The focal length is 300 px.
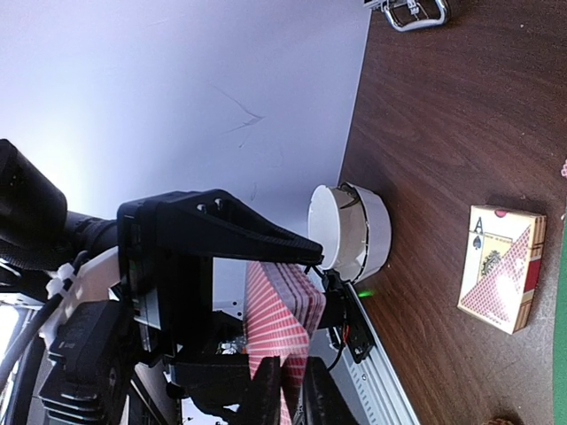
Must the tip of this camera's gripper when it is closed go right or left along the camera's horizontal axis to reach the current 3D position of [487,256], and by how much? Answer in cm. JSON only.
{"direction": "right", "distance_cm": 15.7}

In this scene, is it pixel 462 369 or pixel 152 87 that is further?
pixel 152 87

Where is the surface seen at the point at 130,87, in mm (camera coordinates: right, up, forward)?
(-263, 205, 427)

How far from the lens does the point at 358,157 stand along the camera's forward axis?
0.459 meters

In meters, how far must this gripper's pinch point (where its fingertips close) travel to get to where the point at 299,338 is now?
0.012

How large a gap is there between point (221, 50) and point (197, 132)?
14.8cm

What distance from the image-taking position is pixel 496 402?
0.604 ft

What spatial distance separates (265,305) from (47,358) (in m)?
0.092

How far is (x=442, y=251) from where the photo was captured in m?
0.280

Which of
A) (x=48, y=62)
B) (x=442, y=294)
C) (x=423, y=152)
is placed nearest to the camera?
(x=442, y=294)

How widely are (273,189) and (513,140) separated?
449mm

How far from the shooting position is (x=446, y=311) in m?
0.269

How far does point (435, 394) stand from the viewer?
266 mm

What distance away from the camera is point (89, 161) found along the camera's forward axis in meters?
0.479

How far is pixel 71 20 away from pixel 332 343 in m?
0.747

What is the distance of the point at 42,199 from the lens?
0.439 ft

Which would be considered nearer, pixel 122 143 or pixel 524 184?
pixel 524 184

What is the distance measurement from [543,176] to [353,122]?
336 mm

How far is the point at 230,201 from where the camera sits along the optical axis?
0.173 metres

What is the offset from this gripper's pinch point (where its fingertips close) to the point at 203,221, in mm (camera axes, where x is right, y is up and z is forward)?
(-40, 49, 42)

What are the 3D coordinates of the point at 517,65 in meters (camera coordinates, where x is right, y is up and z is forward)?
(0.185, 0.116, 0.173)

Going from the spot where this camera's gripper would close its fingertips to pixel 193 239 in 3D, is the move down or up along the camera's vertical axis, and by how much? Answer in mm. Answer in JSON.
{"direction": "up", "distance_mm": 41}

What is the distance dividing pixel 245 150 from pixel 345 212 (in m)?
0.250

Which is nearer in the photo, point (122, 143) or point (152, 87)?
point (152, 87)

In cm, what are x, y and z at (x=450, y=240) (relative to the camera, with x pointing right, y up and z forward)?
(16.2, -3.0, 26.9)

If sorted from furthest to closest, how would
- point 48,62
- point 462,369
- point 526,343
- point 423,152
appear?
point 48,62 > point 423,152 > point 462,369 > point 526,343

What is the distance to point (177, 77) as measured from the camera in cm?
43.8
